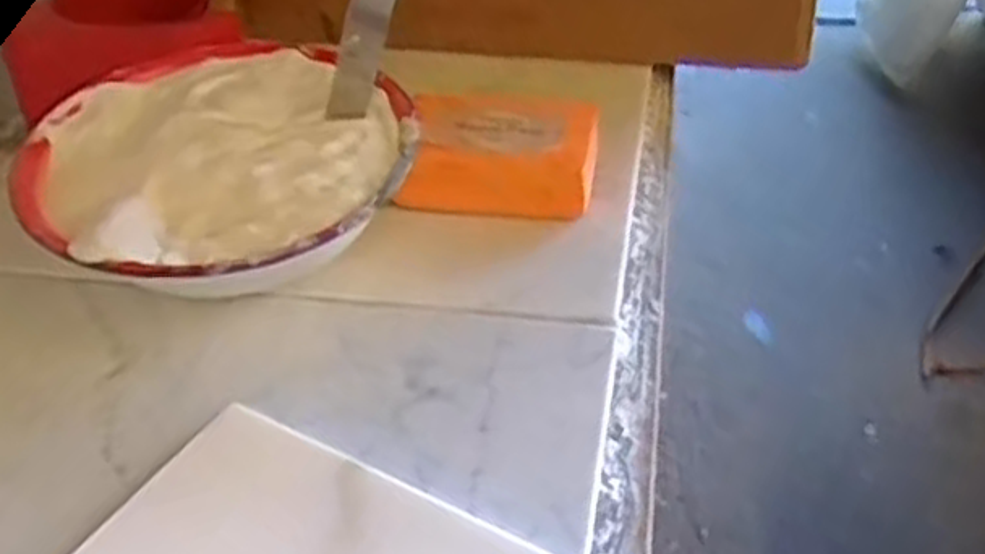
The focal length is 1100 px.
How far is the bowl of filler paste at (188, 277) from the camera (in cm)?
50.9
